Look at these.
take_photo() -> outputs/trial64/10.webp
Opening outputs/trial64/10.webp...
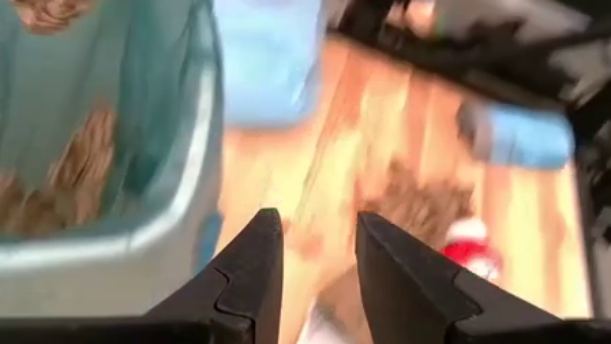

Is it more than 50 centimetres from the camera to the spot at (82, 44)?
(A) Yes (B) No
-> (B)
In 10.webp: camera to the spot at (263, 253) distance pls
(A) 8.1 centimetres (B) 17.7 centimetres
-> (A)
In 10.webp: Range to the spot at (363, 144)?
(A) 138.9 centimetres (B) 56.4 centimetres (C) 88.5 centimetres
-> (B)
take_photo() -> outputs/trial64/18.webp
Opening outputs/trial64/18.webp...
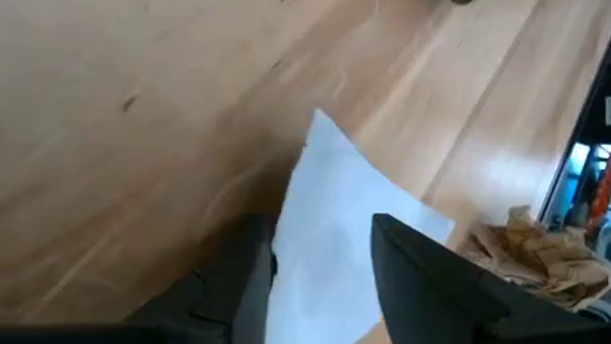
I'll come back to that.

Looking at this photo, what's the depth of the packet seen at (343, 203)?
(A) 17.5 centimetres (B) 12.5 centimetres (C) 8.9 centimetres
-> (B)
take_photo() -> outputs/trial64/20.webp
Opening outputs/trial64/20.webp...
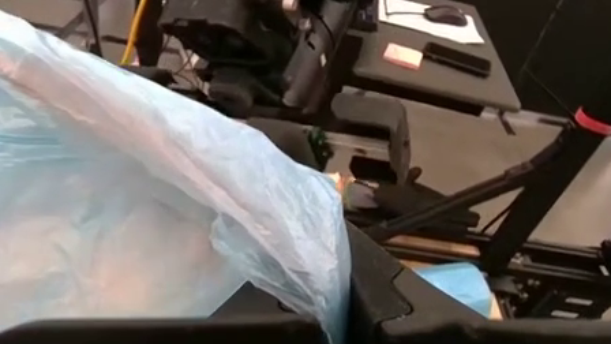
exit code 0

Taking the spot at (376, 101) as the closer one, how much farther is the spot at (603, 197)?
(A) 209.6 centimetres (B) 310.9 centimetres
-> (A)
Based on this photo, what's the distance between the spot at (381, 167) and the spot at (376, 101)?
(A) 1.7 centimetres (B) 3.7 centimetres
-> (B)
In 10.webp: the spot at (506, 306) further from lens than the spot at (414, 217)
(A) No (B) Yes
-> (A)
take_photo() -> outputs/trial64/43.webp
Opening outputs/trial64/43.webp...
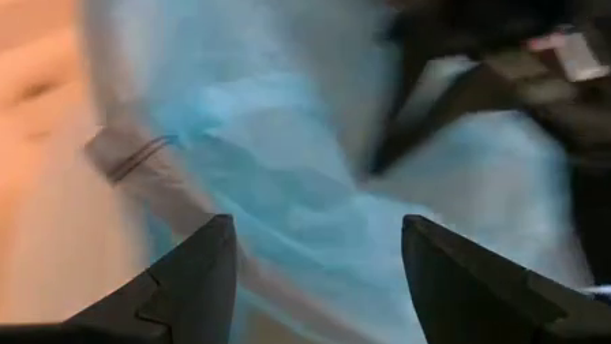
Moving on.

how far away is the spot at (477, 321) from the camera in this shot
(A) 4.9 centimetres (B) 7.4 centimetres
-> (B)
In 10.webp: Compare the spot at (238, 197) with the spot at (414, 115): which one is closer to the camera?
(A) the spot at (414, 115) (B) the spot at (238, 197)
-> (B)
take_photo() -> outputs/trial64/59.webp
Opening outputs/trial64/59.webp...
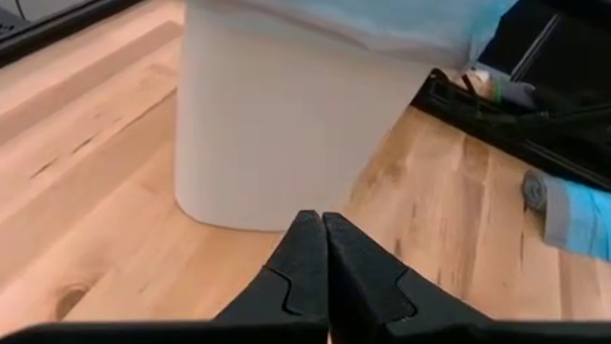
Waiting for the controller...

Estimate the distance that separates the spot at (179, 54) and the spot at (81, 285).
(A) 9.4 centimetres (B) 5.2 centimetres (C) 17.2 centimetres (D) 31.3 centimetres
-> (D)
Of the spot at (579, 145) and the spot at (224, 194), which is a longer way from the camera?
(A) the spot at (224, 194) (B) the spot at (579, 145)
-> (B)
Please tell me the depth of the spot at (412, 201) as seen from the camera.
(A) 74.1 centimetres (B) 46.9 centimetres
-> (B)
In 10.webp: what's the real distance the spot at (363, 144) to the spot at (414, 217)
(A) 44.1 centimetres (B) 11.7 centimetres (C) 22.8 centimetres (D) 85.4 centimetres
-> (B)
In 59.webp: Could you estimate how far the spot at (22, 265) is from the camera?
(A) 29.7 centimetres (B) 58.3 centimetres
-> (A)
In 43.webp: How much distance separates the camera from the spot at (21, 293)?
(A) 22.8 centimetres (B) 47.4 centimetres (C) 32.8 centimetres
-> (C)
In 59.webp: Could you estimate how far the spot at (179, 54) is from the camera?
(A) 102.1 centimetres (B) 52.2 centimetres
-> (B)
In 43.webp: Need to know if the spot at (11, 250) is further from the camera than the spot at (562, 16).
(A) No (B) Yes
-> (B)
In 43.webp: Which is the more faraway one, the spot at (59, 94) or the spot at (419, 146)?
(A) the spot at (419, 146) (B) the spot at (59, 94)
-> (B)
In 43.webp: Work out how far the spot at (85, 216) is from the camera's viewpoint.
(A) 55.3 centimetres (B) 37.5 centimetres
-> (B)
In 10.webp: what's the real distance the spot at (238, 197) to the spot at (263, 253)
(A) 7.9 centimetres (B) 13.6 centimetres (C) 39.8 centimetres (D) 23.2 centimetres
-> (C)
